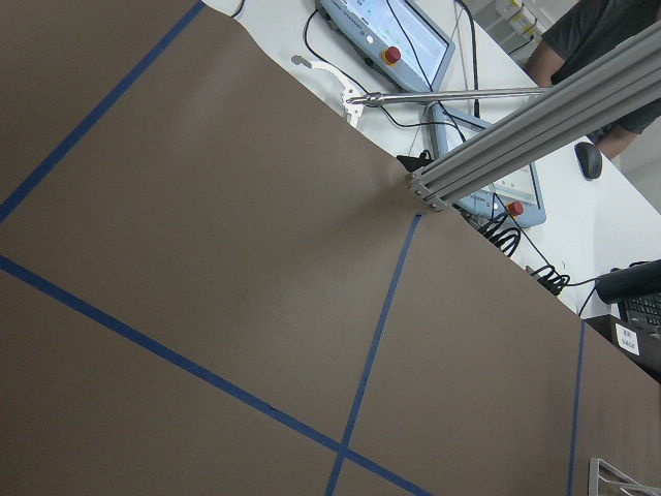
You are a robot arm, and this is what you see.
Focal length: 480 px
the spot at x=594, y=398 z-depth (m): 0.805
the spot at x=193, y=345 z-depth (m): 0.467
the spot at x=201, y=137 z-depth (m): 0.544
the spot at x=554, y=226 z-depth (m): 1.100
